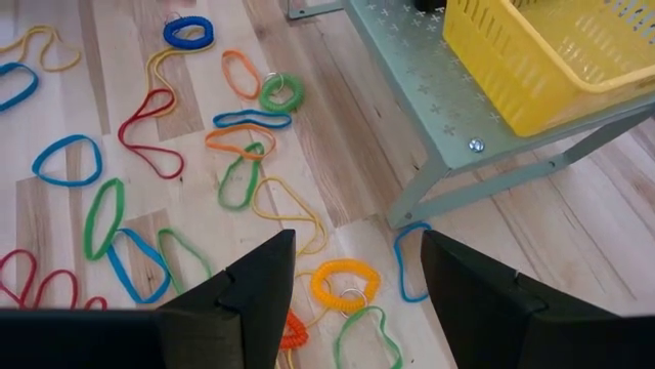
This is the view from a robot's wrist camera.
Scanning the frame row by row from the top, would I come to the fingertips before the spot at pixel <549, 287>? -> Yes.
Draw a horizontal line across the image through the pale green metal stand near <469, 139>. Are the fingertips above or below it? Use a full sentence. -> In the image, the fingertips are below the pale green metal stand near <469, 139>.
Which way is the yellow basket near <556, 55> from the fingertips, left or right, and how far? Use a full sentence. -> The side offset from the fingertips to the yellow basket works out to 8.7 centimeters to the right.
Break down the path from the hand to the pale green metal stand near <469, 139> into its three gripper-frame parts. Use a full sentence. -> The arm brings its fingertips to the pale green metal stand near <469, 139> by translating the gripper 7.0 centimeters to the right, 1.4 centimeters up and 9.3 centimeters forward.
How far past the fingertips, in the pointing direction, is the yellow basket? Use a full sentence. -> The along-axis distance from the fingertips to the yellow basket works out to 5.7 centimeters.
